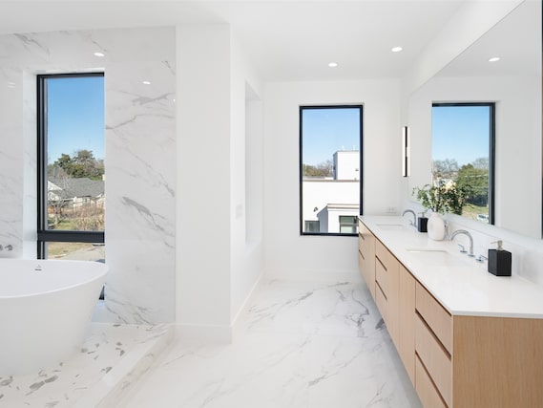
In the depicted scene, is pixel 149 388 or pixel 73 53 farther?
pixel 73 53

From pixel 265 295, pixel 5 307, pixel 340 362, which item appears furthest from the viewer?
pixel 265 295

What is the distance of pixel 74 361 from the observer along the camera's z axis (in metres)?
2.46

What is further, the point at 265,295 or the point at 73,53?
the point at 265,295

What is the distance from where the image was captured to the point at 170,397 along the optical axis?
2252mm

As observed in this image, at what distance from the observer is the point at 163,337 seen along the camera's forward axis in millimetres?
2864

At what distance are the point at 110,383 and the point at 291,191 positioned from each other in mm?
3214

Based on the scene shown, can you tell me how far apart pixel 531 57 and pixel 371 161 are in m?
2.81

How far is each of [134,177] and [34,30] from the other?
5.03 feet

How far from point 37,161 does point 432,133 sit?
3.66 metres

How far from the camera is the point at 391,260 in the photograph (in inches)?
105

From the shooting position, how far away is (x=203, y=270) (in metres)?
3.03

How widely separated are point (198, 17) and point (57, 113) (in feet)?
5.82

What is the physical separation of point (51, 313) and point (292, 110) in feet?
11.8

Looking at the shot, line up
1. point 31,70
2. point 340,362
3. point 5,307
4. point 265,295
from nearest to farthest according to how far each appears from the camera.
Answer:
point 5,307 → point 340,362 → point 31,70 → point 265,295

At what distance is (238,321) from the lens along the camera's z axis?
3.34 meters

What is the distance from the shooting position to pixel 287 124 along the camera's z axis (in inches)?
191

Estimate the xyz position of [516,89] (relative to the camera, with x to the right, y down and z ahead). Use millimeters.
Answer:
(1316, -616, 2030)

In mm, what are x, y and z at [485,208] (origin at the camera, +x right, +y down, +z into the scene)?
(1335, 30, 2356)

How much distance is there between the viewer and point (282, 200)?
490 centimetres

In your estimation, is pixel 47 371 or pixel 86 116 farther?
pixel 86 116

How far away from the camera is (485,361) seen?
57.6 inches

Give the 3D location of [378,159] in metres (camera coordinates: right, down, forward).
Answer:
(1.35, -0.57, 4.71)
